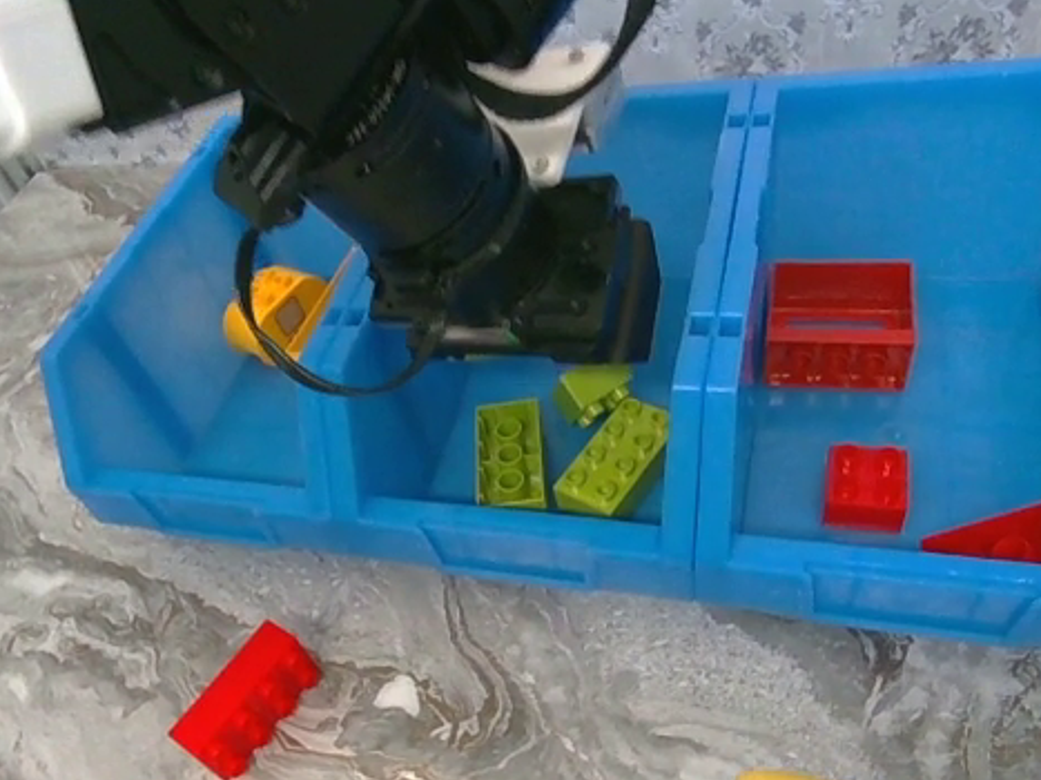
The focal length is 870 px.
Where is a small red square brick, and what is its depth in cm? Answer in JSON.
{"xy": [868, 484], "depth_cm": 36.3}
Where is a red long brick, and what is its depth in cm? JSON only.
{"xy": [246, 698], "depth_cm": 36.4}
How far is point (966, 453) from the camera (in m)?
0.383
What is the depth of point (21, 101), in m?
0.169
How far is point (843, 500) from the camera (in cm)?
36.2
